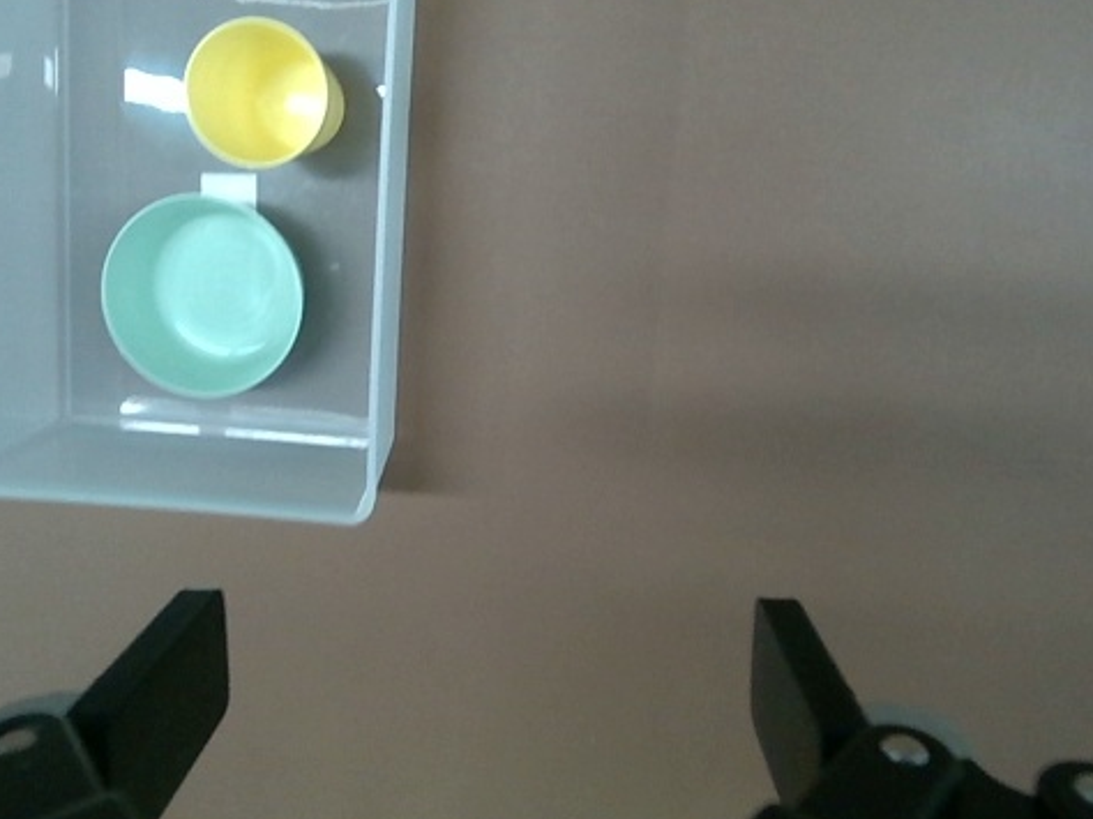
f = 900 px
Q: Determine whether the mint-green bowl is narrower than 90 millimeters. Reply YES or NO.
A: NO.
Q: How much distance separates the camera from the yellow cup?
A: 545 millimeters.
